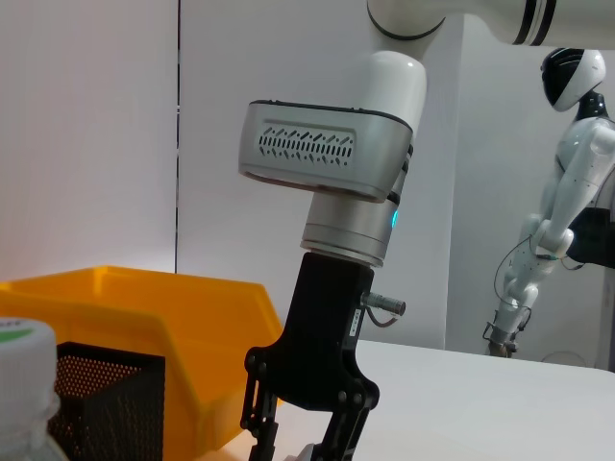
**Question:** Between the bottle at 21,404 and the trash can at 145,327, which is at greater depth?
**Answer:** the trash can

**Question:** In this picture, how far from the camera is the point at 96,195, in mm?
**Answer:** 695 millimetres

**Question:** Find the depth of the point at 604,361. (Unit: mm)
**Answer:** 1861 millimetres

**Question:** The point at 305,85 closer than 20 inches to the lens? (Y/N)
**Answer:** N

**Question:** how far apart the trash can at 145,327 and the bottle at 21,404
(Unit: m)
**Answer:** 0.273 metres

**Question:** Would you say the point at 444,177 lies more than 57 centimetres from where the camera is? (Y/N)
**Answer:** Y

